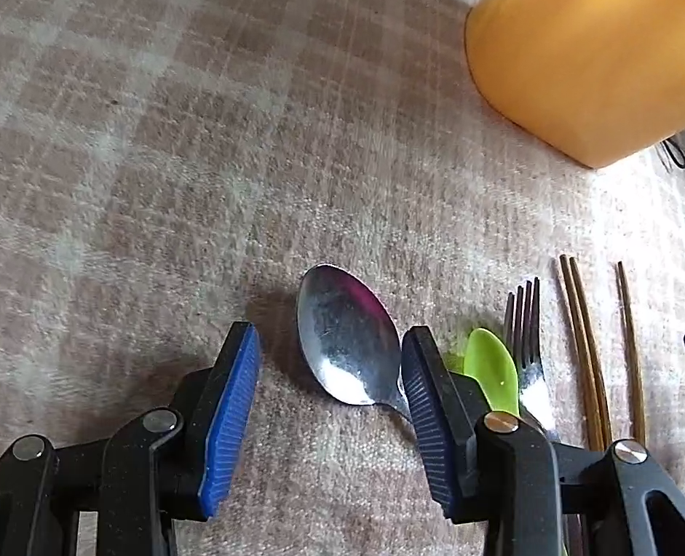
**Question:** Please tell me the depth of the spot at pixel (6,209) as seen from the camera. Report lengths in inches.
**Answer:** 4.4

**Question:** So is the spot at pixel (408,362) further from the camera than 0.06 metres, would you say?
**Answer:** Yes.

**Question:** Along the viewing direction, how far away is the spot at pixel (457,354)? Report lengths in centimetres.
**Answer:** 16.7

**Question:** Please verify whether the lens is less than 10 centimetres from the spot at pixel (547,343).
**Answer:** No.

